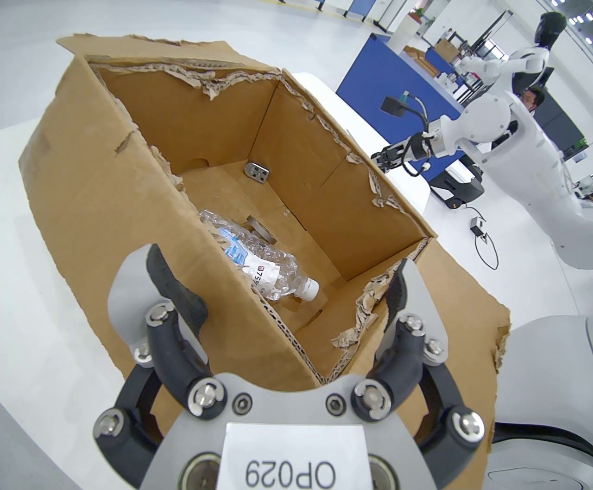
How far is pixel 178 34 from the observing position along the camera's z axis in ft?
5.539

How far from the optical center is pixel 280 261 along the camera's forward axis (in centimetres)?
28.7

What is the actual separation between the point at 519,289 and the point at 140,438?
3.386 m

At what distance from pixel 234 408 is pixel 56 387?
0.240m

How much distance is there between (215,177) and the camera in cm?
36.0

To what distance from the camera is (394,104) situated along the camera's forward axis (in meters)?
0.454

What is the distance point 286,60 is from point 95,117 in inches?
114.95

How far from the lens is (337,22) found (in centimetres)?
429.8

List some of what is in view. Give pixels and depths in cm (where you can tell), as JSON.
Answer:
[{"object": "small metal plate", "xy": [256, 172], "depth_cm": 38.3}, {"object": "open box", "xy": [92, 186], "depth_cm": 14.3}, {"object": "crumpled clear bottle", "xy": [241, 250]}]

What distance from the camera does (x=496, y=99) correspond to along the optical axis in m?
0.336

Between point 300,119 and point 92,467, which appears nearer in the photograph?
point 92,467

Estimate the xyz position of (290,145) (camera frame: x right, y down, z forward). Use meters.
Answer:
(0.004, -0.163, 0.344)

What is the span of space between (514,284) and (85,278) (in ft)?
11.045

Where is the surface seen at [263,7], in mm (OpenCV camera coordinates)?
(-345, -3396, 2867)

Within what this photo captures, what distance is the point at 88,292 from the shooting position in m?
0.145

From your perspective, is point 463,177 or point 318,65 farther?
point 318,65

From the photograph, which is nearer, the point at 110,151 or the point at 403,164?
the point at 110,151

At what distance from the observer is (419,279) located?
10.5 centimetres
